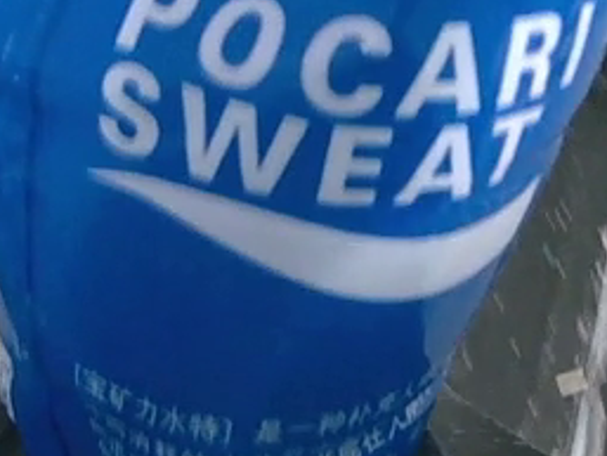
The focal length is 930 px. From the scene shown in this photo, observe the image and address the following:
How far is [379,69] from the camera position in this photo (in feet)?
0.23

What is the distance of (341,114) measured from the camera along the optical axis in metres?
0.07

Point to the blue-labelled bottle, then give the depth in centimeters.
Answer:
(268, 199), 7.3 centimeters

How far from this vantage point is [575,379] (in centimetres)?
35.5

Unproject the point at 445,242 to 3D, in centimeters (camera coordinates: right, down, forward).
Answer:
(1.2, 0.1, 8.0)

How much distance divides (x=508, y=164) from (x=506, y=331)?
11.17 inches

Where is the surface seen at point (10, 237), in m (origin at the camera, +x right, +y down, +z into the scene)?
(-0.026, 0.001, 0.082)

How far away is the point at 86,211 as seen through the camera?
0.08 m

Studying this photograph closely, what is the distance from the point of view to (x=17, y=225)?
81 millimetres

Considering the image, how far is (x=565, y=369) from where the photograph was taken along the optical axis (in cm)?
35.5

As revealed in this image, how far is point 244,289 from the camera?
0.251 ft

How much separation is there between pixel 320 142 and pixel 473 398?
0.29 meters

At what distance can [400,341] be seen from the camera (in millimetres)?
85

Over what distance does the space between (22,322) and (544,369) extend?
0.29m

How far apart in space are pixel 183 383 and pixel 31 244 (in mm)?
18
